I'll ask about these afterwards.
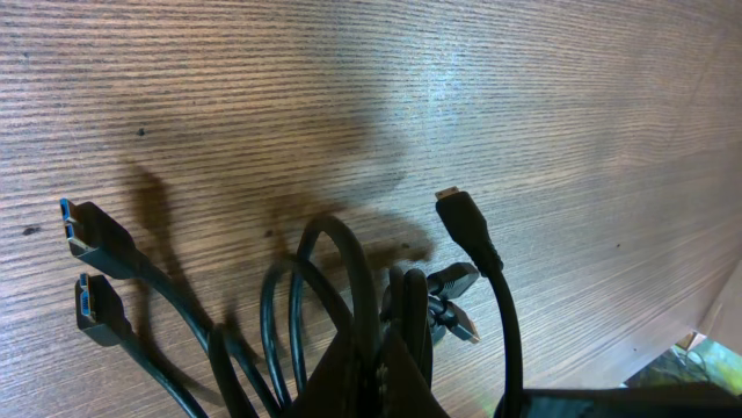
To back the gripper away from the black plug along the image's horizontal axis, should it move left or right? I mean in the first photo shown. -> Right
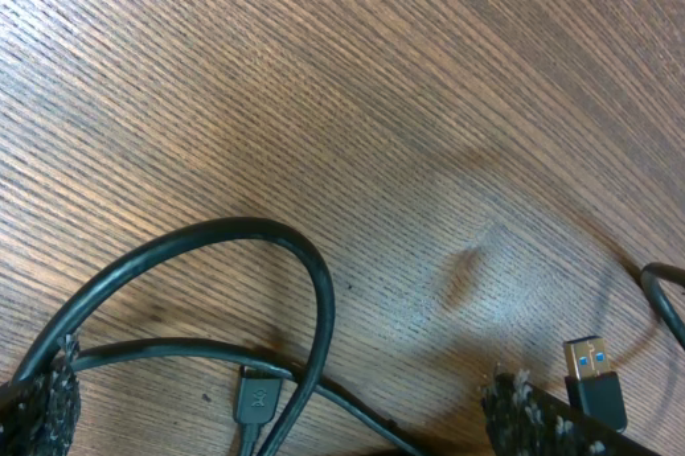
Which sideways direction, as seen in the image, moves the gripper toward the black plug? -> Right
